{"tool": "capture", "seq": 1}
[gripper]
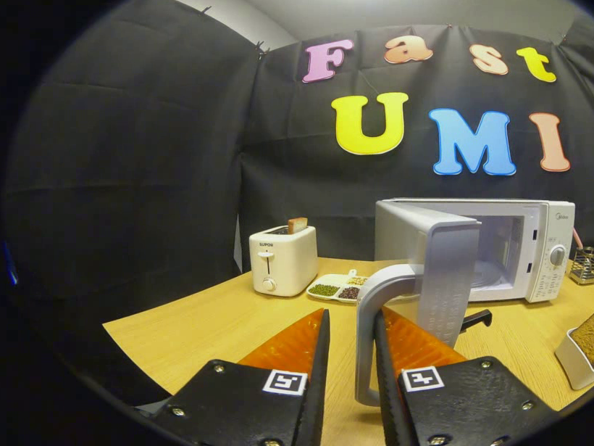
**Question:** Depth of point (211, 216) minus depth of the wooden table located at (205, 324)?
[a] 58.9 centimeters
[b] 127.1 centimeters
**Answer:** [a] 58.9 centimeters

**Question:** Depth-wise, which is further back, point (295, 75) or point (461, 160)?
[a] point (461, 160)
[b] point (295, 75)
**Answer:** [b] point (295, 75)

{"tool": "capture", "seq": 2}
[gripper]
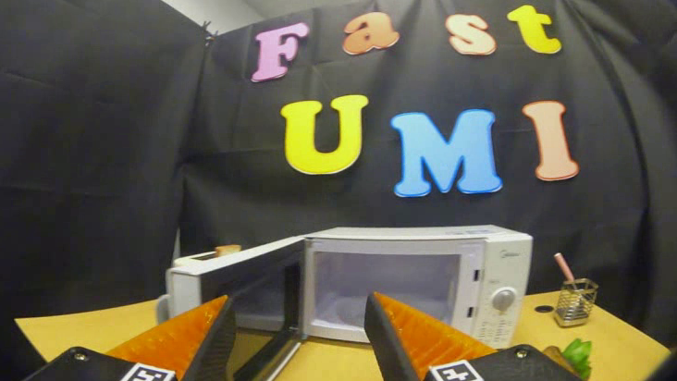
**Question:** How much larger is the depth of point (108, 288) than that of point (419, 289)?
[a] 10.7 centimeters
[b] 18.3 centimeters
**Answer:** [b] 18.3 centimeters

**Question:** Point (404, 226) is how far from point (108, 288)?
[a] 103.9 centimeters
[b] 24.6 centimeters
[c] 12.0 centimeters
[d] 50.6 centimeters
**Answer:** [a] 103.9 centimeters

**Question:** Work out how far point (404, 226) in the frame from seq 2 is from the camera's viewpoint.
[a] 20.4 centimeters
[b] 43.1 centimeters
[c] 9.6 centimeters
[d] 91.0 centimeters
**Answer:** [d] 91.0 centimeters

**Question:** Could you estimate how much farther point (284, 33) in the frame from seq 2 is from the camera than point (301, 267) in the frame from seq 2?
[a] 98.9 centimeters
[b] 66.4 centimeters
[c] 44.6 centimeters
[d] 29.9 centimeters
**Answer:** [b] 66.4 centimeters

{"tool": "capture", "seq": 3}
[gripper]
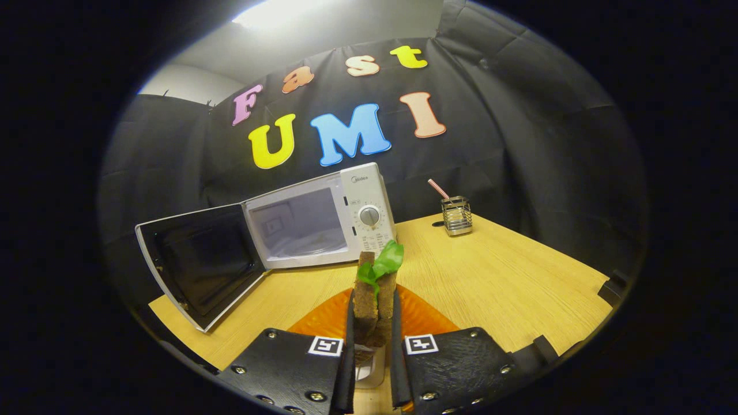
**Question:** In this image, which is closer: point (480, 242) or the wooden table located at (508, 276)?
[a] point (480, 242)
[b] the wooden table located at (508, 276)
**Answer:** [b] the wooden table located at (508, 276)

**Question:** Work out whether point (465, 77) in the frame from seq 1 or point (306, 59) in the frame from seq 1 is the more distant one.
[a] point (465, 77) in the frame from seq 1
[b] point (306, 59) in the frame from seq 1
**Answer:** [b] point (306, 59) in the frame from seq 1

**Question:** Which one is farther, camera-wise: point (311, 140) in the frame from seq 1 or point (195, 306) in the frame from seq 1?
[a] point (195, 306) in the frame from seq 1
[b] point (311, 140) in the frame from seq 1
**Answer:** [b] point (311, 140) in the frame from seq 1

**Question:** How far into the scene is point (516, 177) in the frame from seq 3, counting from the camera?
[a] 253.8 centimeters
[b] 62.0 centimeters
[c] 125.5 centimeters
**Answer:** [b] 62.0 centimeters

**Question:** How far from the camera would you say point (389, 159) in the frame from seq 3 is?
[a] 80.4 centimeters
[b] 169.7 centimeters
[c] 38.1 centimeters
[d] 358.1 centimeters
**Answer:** [a] 80.4 centimeters

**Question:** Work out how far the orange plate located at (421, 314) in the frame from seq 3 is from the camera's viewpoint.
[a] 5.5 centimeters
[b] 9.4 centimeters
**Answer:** [b] 9.4 centimeters

